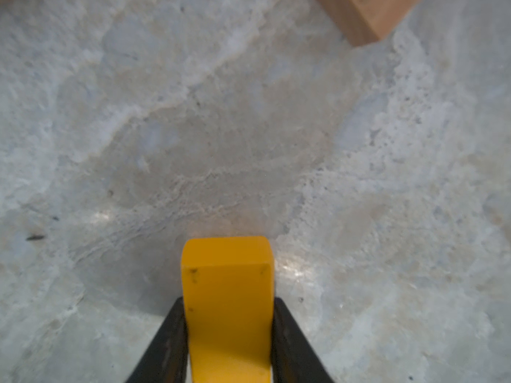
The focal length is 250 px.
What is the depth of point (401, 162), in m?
0.08
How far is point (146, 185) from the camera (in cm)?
8.1
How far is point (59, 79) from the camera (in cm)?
7.1
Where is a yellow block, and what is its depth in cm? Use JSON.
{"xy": [227, 265], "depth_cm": 7.2}
